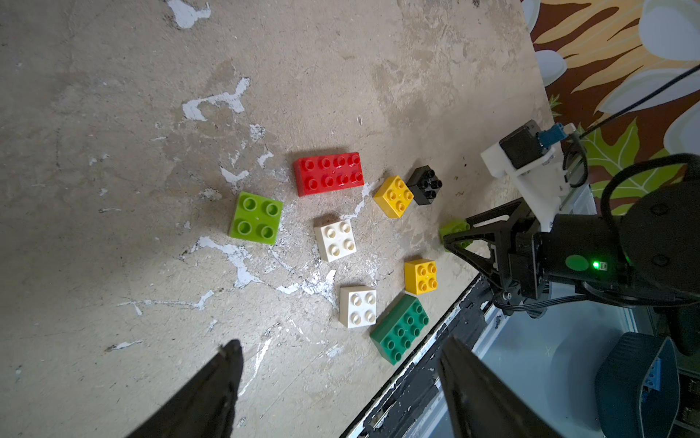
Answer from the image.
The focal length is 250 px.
> What's the distance from my viewpoint to the dark green brick at column 395, row 333? Round it. Write numbers in words.
Twenty-six centimetres
> Suppose you drive the end effector forward by 10 centimetres. Would you still come up short of the yellow brick at column 392, row 198?
Yes
> Exercise: find the lateral displacement from the fingertips to the dark green brick at column 395, row 333. Round it. Write numbers in words.
Right five centimetres
> Estimate the left/right move needed to align the gripper with the yellow brick at column 392, row 198. Round it. Write numbers in words.
Right five centimetres
